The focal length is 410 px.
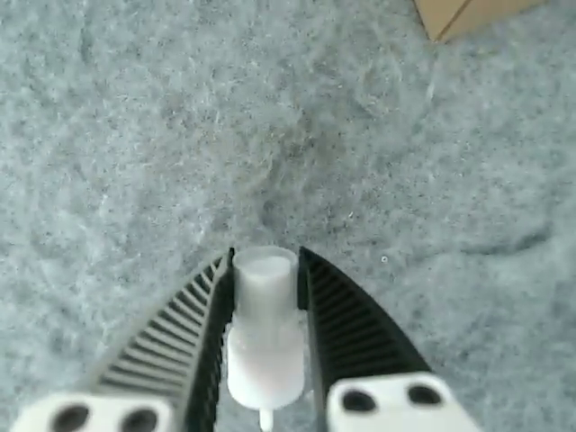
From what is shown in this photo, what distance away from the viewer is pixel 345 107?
7.02 inches

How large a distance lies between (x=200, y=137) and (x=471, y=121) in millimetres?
118

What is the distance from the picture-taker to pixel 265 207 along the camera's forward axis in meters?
0.179

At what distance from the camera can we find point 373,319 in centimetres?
10.0

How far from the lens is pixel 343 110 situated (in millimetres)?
178

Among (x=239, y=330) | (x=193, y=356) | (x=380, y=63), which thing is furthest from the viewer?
(x=380, y=63)

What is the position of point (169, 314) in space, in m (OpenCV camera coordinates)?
(-0.030, 0.024, 0.102)

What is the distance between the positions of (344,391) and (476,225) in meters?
0.125

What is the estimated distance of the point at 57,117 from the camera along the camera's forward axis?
185 millimetres

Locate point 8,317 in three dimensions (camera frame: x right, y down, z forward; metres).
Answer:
(-0.127, 0.044, 0.185)

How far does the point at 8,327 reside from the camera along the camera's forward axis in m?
0.185

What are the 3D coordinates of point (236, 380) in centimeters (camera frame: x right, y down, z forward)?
(-1.7, 5.3, 13.4)

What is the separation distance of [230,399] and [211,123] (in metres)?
0.122

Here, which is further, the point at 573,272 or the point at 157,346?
the point at 573,272

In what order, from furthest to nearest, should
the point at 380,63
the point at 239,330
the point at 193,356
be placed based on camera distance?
1. the point at 380,63
2. the point at 239,330
3. the point at 193,356

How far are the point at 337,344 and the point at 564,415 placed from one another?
0.143 meters

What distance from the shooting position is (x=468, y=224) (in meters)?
0.175

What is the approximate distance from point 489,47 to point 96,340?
0.213 m

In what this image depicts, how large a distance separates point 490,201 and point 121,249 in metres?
0.163

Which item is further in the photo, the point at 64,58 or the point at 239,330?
the point at 64,58

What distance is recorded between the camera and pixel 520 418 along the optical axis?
173mm

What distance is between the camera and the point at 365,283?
176mm

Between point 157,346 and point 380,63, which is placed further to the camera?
point 380,63
